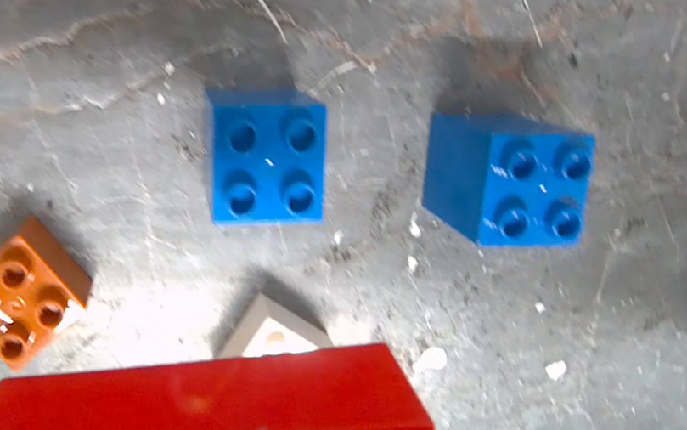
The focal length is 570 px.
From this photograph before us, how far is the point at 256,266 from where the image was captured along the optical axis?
203 mm

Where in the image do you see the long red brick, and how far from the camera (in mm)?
[194,425], 76 mm

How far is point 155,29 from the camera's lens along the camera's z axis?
0.171m

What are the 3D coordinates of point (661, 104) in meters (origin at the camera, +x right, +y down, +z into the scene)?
(0.107, -0.038, 0.232)

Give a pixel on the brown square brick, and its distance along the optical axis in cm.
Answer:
(19, 295), 16.1 cm

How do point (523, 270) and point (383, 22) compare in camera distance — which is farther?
point (523, 270)

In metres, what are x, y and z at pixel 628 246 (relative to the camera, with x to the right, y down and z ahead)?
(0.101, 0.010, 0.246)

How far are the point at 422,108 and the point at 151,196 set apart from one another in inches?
3.80

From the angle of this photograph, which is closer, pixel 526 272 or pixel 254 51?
pixel 254 51

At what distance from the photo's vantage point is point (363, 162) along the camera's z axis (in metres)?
0.205

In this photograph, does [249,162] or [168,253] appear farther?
[168,253]

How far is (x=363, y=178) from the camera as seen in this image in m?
0.207

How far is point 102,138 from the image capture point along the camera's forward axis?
17.5cm

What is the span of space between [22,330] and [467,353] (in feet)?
0.535

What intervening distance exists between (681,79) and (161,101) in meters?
0.182

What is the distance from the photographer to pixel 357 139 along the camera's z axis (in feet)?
0.663

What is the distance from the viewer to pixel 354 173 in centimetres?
20.5

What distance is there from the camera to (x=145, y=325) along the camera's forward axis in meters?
0.197
